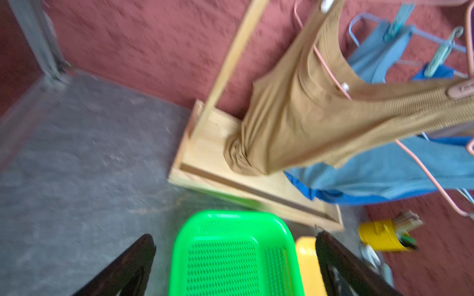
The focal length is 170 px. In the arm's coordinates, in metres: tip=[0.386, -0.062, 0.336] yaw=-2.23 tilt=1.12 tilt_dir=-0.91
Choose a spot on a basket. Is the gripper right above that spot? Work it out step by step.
Basket: at (231, 216)
Spot straight below the gripper: (163, 258)
Offset right in the image ≈ 0.107 m
Offset up in the image ≈ 0.066 m
Image right, in the arm's axes = (cos(yaw), sin(yaw)) = (cos(-2.23), sin(-2.23)) = (-0.612, -0.790)
Image up, in the arm's axes = (-sin(yaw), cos(yaw)) = (0.790, -0.612)
Move = offset right × image right + offset up × image up = 0.107 × (-0.612, -0.790) + 0.066 × (0.790, -0.612) = (-0.013, -0.125) m
Goal = tip + move = (0.386, -0.062) + (-0.013, -0.125) = (0.373, -0.187) m
Length of the move = √((-0.013)² + (-0.125)²) = 0.126 m
Lined up (within 0.02 m)? 0.126 ≥ 0.02, so no
